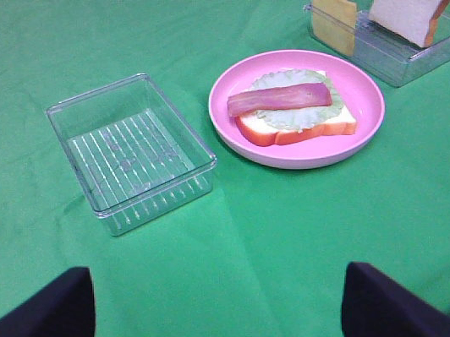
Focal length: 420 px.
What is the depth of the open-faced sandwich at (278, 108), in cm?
51.4
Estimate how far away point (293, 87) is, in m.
0.527
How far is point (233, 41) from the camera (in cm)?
66.3
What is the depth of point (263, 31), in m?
0.677
